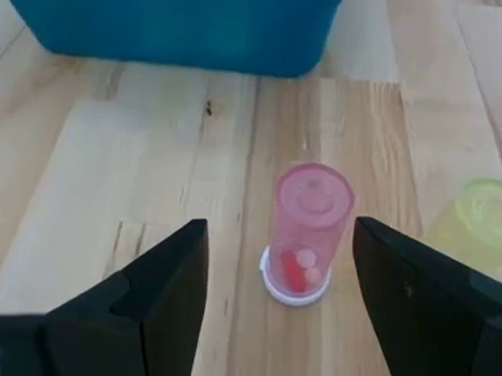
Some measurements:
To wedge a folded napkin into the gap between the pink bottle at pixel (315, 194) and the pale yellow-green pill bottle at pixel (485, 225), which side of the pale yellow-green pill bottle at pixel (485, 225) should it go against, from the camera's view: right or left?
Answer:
left
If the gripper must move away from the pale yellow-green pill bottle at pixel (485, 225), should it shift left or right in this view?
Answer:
left
